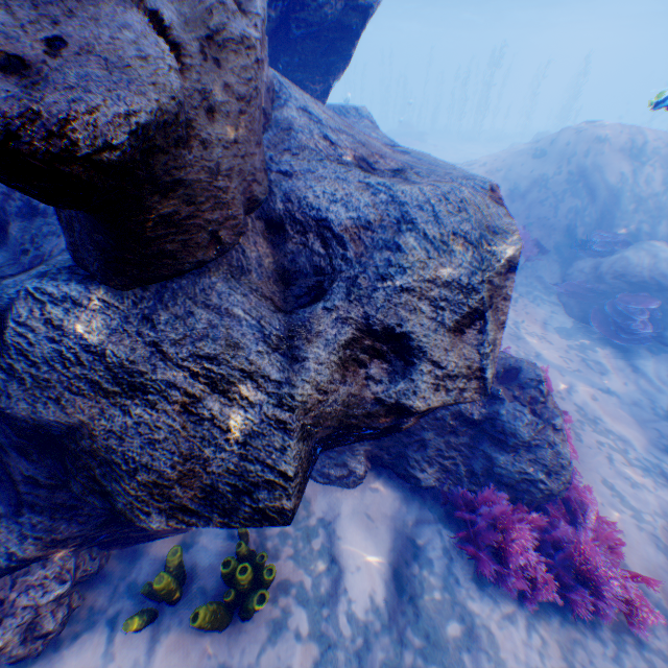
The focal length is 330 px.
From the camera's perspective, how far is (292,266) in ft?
8.42

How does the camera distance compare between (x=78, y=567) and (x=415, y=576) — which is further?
(x=415, y=576)

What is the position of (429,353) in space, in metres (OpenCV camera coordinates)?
(0.67, 0.14, 2.36)

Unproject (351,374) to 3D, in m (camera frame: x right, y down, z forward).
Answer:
(0.12, 0.27, 2.25)

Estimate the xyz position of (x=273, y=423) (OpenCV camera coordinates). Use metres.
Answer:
(-0.35, 0.52, 1.94)

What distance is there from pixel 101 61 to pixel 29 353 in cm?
151

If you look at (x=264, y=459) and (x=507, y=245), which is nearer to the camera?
(x=264, y=459)

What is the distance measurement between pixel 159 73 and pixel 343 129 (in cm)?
317

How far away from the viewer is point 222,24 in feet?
6.18

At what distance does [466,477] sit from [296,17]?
6.48 metres

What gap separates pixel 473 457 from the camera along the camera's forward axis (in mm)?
3986

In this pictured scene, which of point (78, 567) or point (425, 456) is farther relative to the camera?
point (425, 456)

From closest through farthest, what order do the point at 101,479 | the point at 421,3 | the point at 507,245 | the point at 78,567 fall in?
the point at 101,479 < the point at 507,245 < the point at 78,567 < the point at 421,3

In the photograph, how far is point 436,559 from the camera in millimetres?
3611

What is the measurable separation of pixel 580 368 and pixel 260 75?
790 centimetres

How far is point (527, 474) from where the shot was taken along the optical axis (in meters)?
3.76

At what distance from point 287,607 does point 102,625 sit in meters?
1.61

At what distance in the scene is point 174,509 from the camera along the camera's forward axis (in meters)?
1.92

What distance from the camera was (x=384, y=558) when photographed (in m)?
3.56

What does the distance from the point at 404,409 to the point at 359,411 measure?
0.32m

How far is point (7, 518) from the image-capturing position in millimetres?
2549

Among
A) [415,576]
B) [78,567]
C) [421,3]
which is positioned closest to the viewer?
[78,567]

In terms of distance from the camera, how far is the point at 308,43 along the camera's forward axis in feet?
16.8
